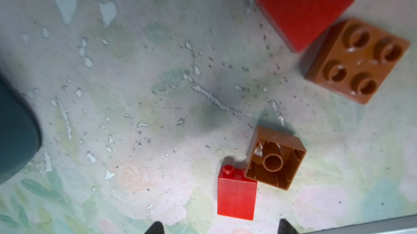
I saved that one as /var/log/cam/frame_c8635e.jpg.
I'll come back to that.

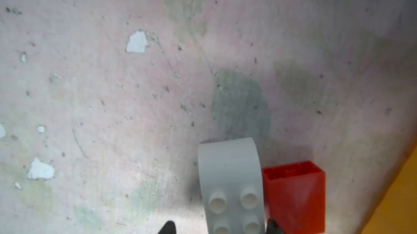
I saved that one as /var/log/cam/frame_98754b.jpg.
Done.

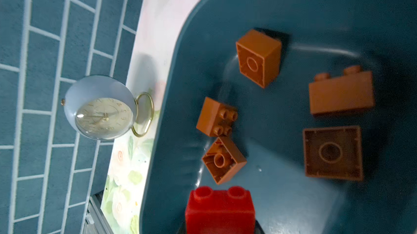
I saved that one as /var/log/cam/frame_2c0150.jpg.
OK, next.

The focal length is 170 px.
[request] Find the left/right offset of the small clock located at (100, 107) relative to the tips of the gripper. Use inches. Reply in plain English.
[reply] Just about 6.2 in to the left.
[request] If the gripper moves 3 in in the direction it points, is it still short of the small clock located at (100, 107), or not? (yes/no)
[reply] Yes.
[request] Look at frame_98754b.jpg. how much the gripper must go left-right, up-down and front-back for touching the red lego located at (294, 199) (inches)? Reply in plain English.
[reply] You'd move 1.7 in to the right, 0.6 in up and 0.2 in forward.
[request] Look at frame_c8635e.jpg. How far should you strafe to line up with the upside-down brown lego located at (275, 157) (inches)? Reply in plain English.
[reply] Roughly 1.6 in to the right.
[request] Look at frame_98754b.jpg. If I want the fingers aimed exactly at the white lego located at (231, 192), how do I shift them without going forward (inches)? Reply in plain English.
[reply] The offset is 0.3 in to the right and 1.0 in up.
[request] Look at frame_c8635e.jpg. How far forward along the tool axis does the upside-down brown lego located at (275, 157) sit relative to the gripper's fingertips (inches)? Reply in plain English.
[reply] 1.3 in ahead.
